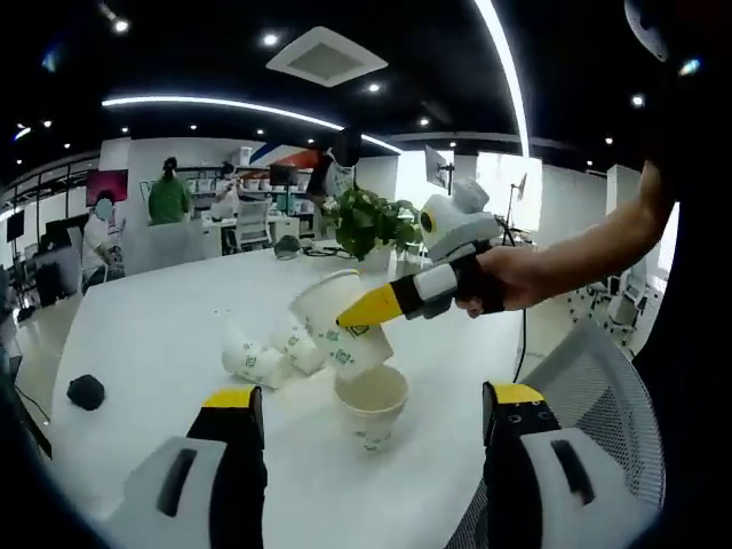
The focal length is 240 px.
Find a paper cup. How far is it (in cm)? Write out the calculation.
Position in the image: (355, 349)
Opposite edges: (319, 281), (364, 370)
Apparent span = √((364 − 319)² + (370 − 281)²) = 100 px
Physical span ≈ 8.3 cm
Depth = focal length × physical span / apparent span = 240 × 8.3 / 100 = 19.9 cm
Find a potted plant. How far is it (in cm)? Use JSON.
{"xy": [372, 223], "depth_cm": 81.5}
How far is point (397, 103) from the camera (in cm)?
353.2
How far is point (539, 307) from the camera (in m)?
2.69
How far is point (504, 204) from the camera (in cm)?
468.4
